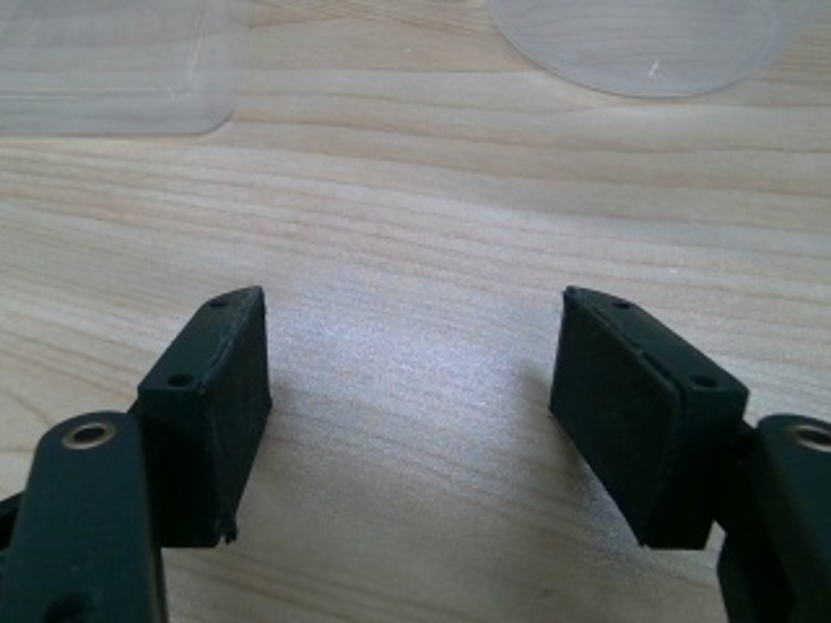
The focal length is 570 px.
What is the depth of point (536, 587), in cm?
9.2
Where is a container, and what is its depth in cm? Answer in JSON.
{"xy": [650, 48], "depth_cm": 15.7}
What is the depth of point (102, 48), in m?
0.16
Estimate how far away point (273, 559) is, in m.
0.10
